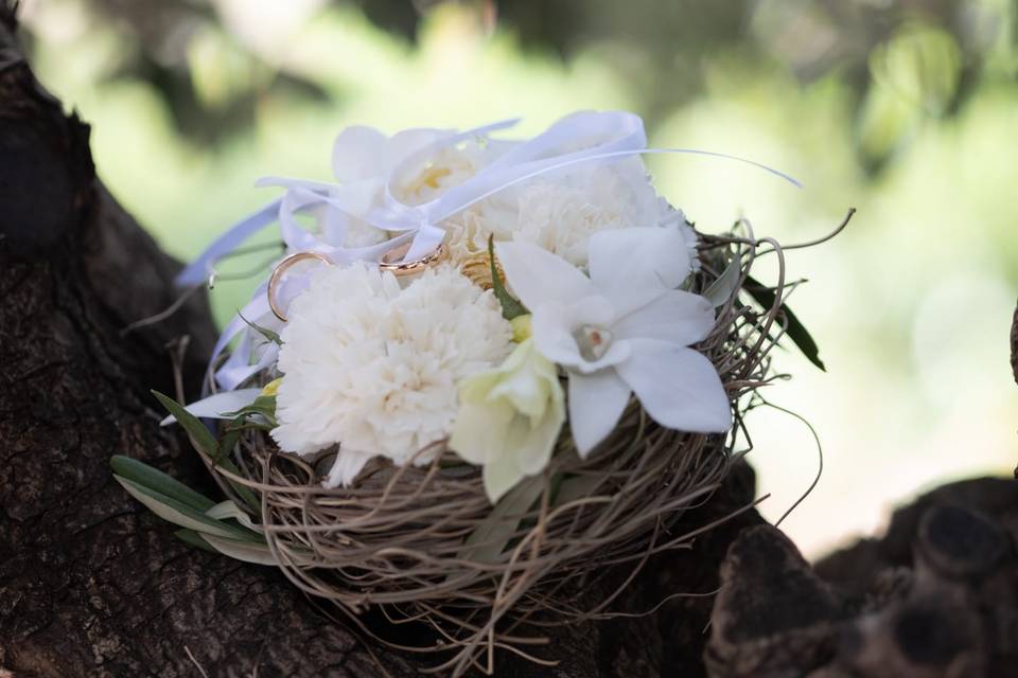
What's the as-the-crow-flies distance from the green leaf seen at (x=183, y=513) to the white orchid seen at (x=622, y=331), in mm?
=> 145 mm
Find the real distance, not the image one, between the flower petal seen at (x=677, y=387) and the white carnation seen at (x=562, y=211). (in mm)
=> 70 mm
Give me the longest visible dimension of the white carnation seen at (x=562, y=211). (in mm)
=> 64 mm
length the white orchid seen at (x=622, y=331) please
(in mm)
=> 70 mm
Do you know how wide the flower petal seen at (x=677, y=387) is, in mm?
=> 21 mm
